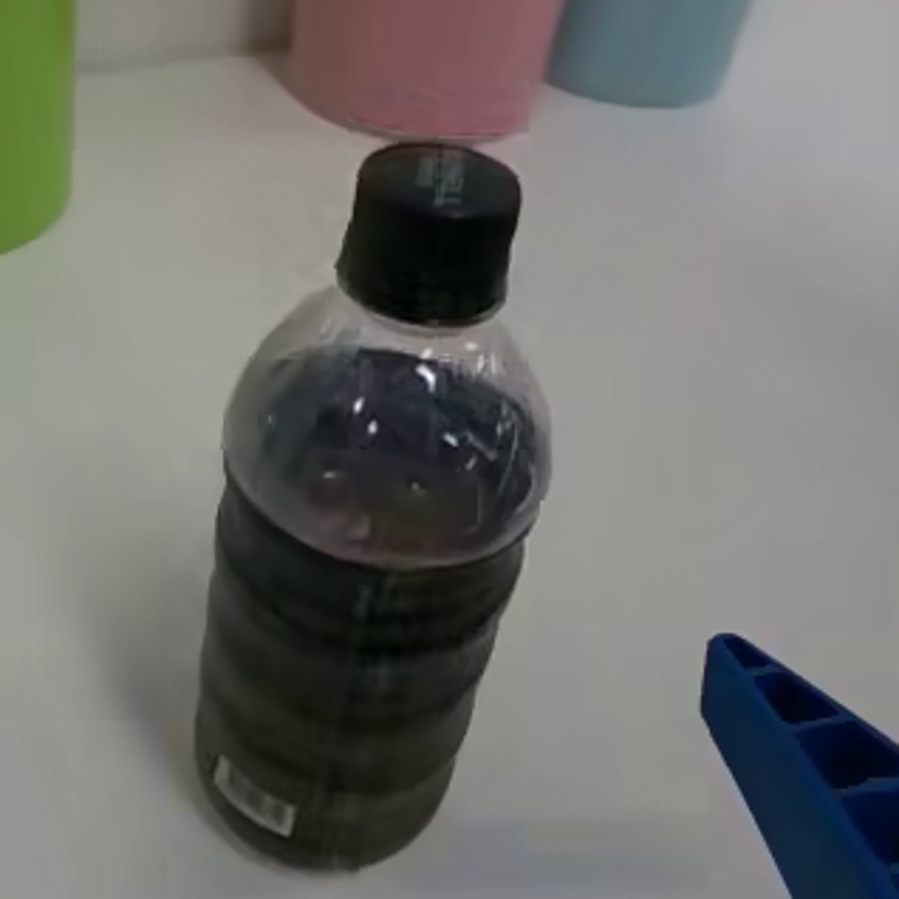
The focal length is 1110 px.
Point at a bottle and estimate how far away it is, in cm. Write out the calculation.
Pixel: (385, 476)
Edges: (224, 491), (533, 521)
Apparent size = √((533 − 224)² + (521 − 491)²) = 310 px
Real size ≈ 6.3 cm
Depth = focal length × real size / apparent size = 1110 × 6.3 / 310 = 22.6 cm
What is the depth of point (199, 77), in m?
0.65
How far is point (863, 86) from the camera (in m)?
0.75
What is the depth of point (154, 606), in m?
0.34
